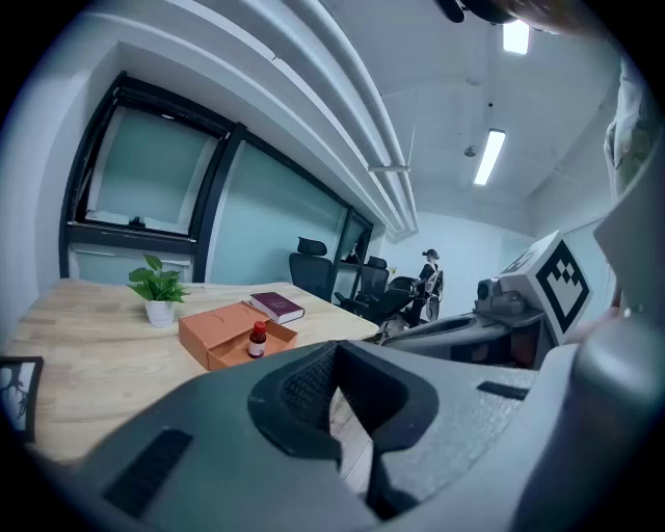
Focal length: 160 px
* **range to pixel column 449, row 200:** 311.3 cm.
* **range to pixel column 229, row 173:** 91.8 cm.
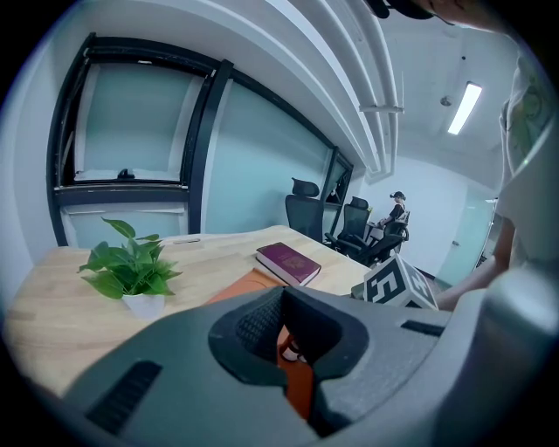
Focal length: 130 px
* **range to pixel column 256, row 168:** 106.7 cm.
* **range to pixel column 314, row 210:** 131.8 cm.
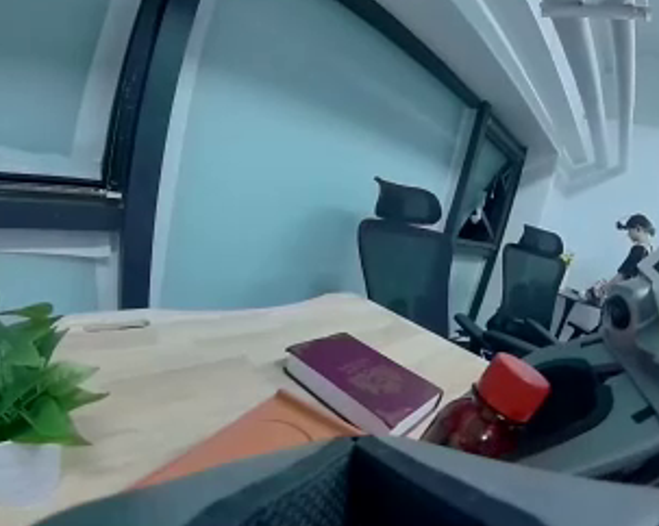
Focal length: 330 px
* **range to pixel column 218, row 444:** 26.9 cm.
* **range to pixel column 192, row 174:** 93.7 cm.
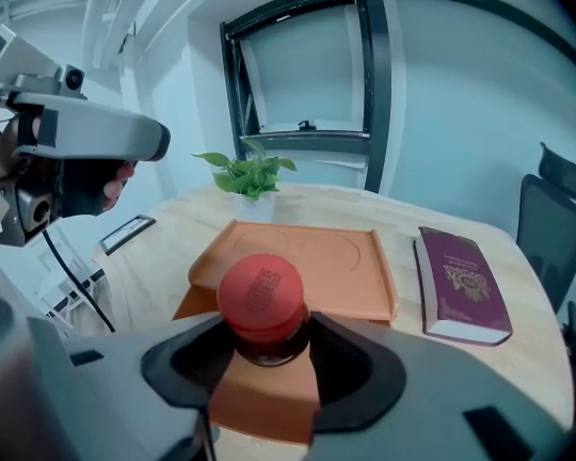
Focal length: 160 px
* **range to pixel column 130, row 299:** 21.4 cm.
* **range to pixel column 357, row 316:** 14.5 cm.
